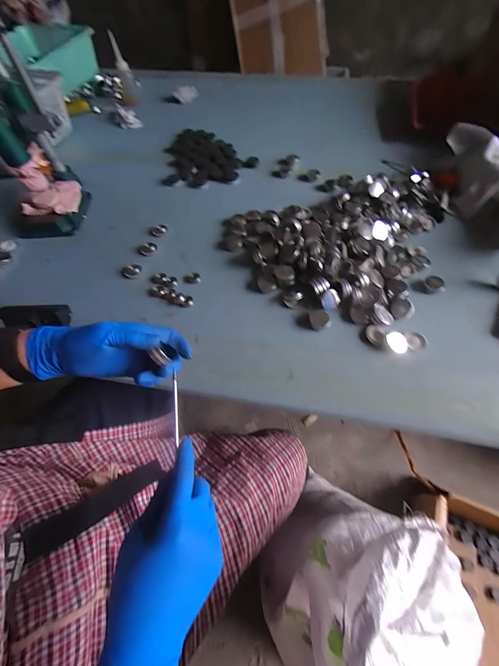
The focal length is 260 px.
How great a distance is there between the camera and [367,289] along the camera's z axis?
43.3 centimetres

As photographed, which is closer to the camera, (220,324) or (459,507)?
(220,324)

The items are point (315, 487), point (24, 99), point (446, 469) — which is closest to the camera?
point (24, 99)

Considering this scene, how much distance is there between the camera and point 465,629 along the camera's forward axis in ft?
1.560

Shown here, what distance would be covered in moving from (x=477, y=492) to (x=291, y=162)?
1.183m

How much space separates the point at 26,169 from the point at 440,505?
127.2 cm

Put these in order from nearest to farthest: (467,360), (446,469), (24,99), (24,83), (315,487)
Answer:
1. (467,360)
2. (24,83)
3. (24,99)
4. (315,487)
5. (446,469)

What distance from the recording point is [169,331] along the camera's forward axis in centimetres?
31.9

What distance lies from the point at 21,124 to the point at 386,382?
75.9 cm

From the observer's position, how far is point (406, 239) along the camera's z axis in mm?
521

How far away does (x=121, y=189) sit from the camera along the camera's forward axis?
666mm

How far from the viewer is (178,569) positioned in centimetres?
19.9

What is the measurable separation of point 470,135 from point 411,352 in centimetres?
55.8

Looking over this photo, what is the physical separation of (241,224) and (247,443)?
0.439 metres

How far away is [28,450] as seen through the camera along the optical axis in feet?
1.253

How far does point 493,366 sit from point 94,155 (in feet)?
3.201

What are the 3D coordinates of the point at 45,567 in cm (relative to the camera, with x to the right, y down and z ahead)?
(-21.7, 24.9, 28.0)

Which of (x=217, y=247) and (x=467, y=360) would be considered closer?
(x=467, y=360)

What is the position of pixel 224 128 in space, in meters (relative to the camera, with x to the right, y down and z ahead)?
(-0.112, -0.928, 1.199)

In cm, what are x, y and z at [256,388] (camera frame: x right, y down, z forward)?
(1.0, 8.0, 38.2)

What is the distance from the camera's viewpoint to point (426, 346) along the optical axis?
0.404 m

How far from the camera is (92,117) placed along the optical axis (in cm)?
87.0

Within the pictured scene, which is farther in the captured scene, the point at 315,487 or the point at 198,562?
the point at 315,487
